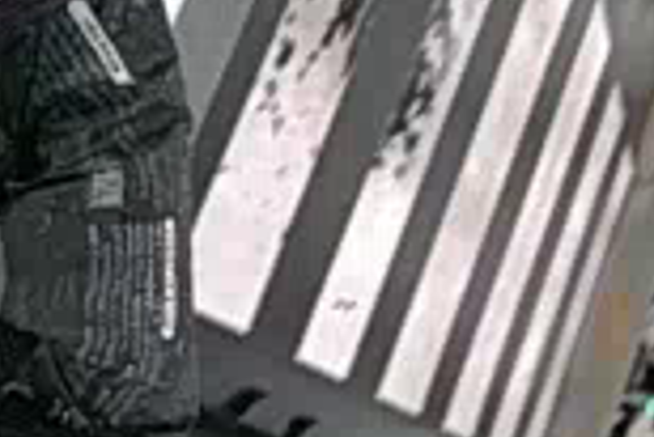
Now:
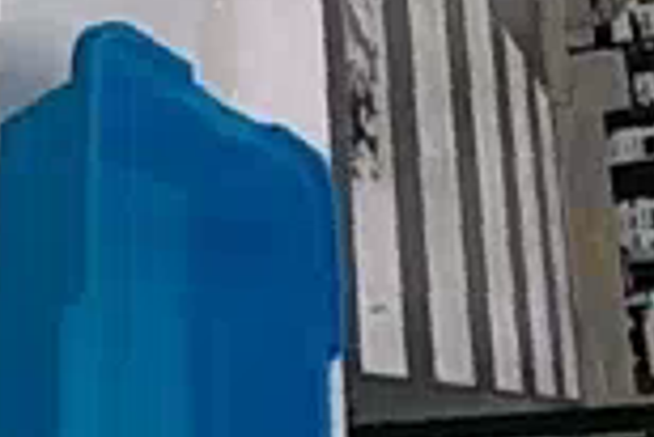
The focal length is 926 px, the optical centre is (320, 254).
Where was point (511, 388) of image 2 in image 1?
[459, 433]
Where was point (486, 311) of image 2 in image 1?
[466, 350]
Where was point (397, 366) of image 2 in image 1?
[337, 366]
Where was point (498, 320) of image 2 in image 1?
[476, 364]
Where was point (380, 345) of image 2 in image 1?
[328, 339]
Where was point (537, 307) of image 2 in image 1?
[525, 366]
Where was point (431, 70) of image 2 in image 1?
[513, 93]
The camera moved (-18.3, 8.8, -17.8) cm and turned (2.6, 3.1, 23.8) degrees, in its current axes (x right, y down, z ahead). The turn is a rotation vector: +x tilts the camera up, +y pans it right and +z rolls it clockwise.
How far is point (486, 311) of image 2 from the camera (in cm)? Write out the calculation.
In image 1: (466, 350)
Lens distortion: small
Corrected for the turn = (466, 350) rotated by (-2.6, -3.1, -23.8) degrees = (452, 334)
Shift in x = 452 − 486 = -34 px
Pixels from centre = 452 − 320 = 132 px
Depth = (focal length × move right − pixels from centre × move ahead) / shift = (926 × (-18.3) − 132 × (-17.8)) / (-34) = (-16945.8 − (-2349.6)) / (-34) = -14596.2 / (-34) = 429.3 cm
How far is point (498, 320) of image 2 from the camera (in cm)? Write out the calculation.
In image 1: (476, 364)
Lens distortion: small
Corrected for the turn = (476, 364) rotated by (-2.6, -3.1, -23.8) degrees = (466, 343)
Shift in x = 466 − 498 = -32 px
Pixels from centre = 466 − 320 = 146 px
Depth = (focal length × move right − pixels from centre × move ahead) / shift = (926 × (-18.3) − 146 × (-17.8)) / (-32) = (-16945.8 − (-2598.8)) / (-32) = -14347 / (-32) = 448.3 cm
